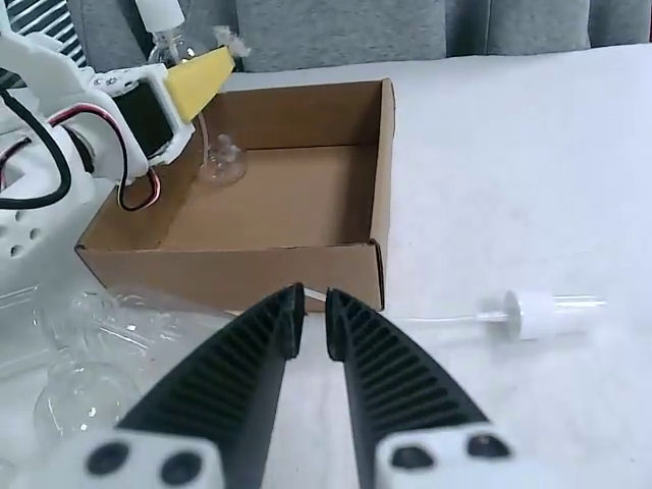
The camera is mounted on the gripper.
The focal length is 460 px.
What depth would a depth sensor at the camera report for the box at x=382, y=174?
Looks like 230mm.
Is the spot at pixel x=320, y=17 farther from the camera than the spot at pixel x=70, y=254? Answer yes or no.
yes
What is the distance between the camera and the spot at pixel x=146, y=374?
Approximately 232mm.
